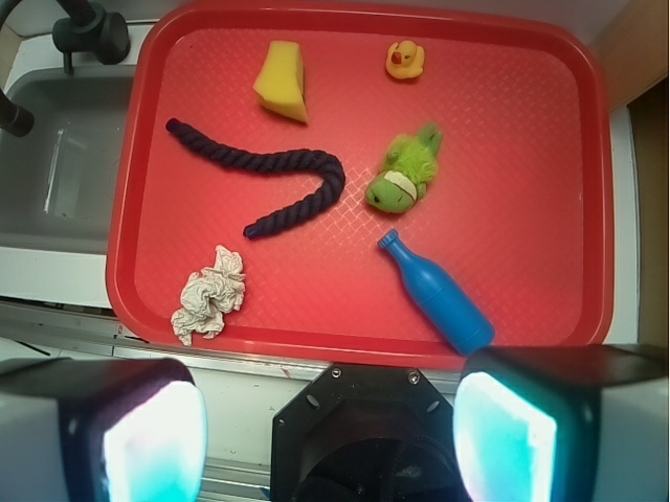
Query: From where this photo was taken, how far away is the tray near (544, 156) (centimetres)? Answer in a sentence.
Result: The tray near (544, 156) sits 30.0 centimetres from the camera.
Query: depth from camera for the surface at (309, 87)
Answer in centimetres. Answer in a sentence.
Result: The distance from the camera to the surface at (309, 87) is 31.9 centimetres.
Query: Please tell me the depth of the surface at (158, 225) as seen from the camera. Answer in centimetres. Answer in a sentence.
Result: The depth of the surface at (158, 225) is 31.7 centimetres.
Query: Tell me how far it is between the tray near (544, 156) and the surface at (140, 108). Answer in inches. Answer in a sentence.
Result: The segment joining the tray near (544, 156) and the surface at (140, 108) has a length of 14.9 inches.
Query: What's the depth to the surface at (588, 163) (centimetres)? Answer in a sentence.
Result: The surface at (588, 163) sits 29.3 centimetres from the camera.
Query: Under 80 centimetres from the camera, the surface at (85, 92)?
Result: Yes
